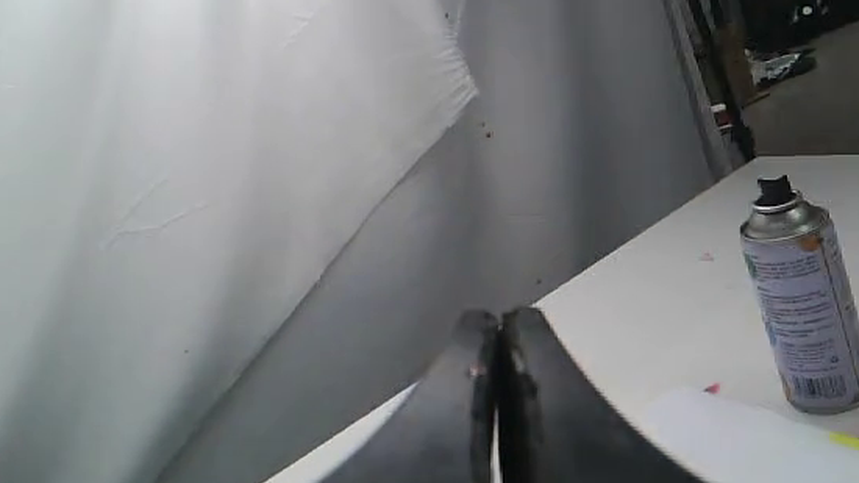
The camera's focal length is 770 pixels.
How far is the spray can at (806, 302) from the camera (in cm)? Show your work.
True size ≈ 16.5 cm
Endpoints: (771, 178), (838, 413)
Size in the image = sqrt((838 - 771)^2 + (413 - 178)^2) = 244 px
Depth = focal length * true size / size in the image = 770 * 16.5 / 244 = 52.1 cm
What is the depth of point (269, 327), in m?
0.95
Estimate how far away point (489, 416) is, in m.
0.09
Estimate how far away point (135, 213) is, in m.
0.85
